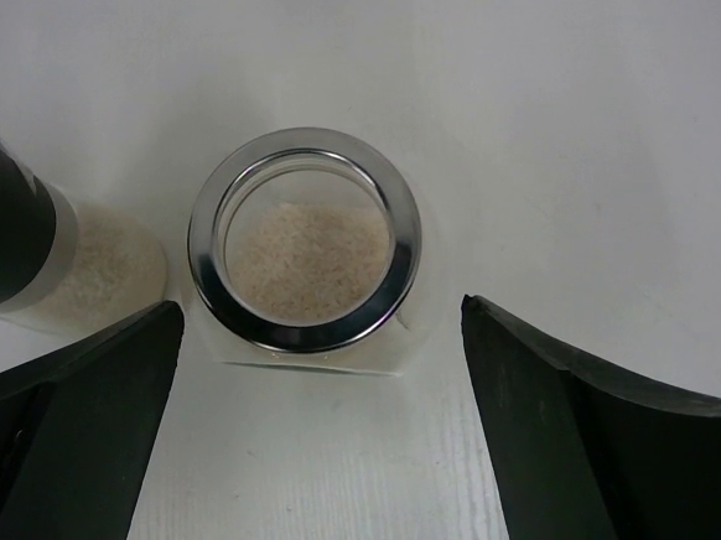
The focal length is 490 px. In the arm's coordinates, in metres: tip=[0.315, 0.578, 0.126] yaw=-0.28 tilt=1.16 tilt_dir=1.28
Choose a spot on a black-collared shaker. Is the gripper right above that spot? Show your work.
Black-collared shaker: at (1, 249)
Where the gripper would land: (322, 320)
Offset right in the image ≈ -0.084 m
Offset up in the image ≈ 0.012 m
Image right, in the arm's axes = (cos(yaw), sin(yaw)) = (cos(-0.28), sin(-0.28)) = (0.961, -0.276)
Image up, in the arm's axes = (-sin(yaw), cos(yaw)) = (0.276, 0.961)
Move = offset right × image right + offset up × image up = -0.084 × (0.961, -0.276) + 0.012 × (0.276, 0.961) = (-0.077, 0.035) m
Target = tip + move = (0.315, 0.578) + (-0.077, 0.035) = (0.238, 0.613) m
Distance to move = √((-0.077)² + 0.035²) = 0.085 m
Lined up (within 0.02 m)? 0.085 ≥ 0.02, so no
